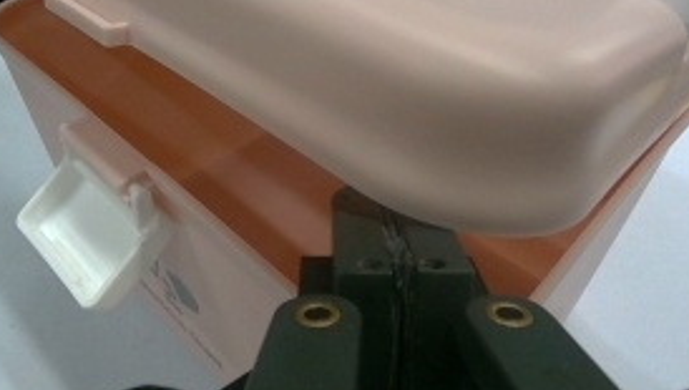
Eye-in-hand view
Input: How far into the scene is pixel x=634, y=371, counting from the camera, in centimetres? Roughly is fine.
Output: 24 centimetres
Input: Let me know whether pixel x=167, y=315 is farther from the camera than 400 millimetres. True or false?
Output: false
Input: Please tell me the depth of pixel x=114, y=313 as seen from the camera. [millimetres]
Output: 257 millimetres
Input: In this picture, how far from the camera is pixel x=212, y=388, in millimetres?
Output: 232 millimetres
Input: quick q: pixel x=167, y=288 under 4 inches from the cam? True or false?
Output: false
